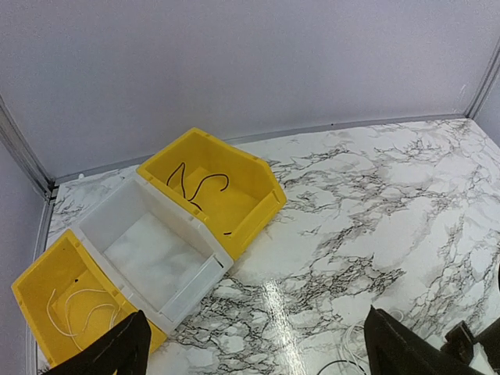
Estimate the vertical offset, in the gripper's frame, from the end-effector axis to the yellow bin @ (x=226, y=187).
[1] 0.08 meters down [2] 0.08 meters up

1

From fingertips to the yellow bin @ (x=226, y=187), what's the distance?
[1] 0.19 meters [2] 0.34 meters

2

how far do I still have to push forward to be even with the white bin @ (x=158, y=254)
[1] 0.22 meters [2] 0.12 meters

1

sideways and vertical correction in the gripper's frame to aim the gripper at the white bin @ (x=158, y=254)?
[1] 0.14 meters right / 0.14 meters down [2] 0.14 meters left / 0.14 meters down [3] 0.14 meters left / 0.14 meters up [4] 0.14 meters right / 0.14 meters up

2

